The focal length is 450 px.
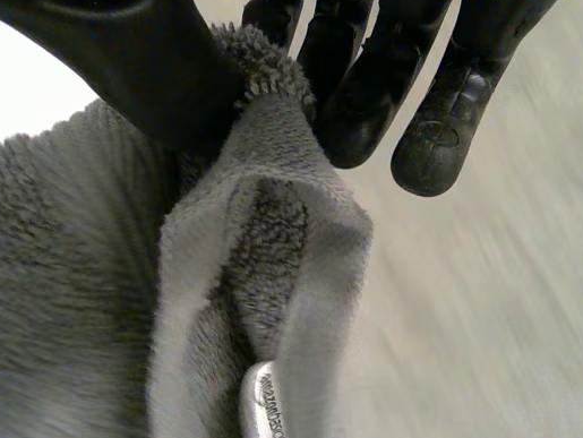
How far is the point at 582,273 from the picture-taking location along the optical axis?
0.487 meters

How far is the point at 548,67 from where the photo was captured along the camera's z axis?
0.485 metres

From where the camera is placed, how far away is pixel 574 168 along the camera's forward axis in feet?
1.587

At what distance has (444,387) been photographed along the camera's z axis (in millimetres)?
540

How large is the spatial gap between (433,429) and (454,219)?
0.254 metres

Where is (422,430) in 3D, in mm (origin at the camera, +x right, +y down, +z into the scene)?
(159, 256, 550)

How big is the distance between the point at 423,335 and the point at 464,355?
50mm

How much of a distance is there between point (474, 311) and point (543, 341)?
0.077 meters

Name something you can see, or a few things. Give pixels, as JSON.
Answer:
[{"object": "small label", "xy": [271, 405]}]

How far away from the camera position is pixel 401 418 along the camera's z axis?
0.558 metres

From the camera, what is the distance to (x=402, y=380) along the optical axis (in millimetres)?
555

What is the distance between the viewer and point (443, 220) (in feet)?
1.737

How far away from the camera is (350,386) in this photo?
576mm

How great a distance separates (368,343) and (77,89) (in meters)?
0.437

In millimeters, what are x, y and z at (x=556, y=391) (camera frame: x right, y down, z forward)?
(293, 190, 502)
